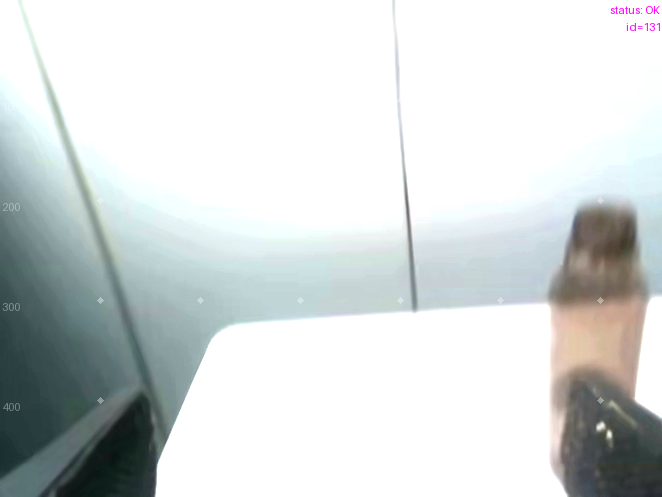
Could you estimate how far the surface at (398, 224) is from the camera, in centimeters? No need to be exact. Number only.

83

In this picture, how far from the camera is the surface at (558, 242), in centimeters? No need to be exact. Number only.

82

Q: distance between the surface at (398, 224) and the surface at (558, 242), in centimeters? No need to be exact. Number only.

21

